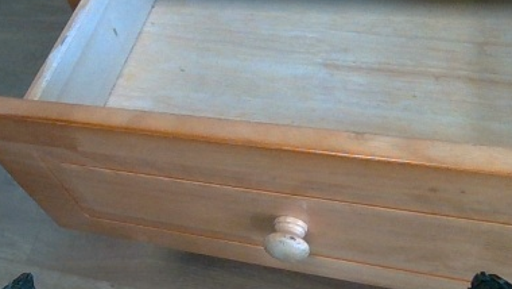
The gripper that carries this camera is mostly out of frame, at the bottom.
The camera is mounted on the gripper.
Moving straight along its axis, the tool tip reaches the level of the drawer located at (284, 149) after 0.131 metres.
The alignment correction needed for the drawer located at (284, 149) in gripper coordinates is 0.027 metres right and 0.041 metres down.
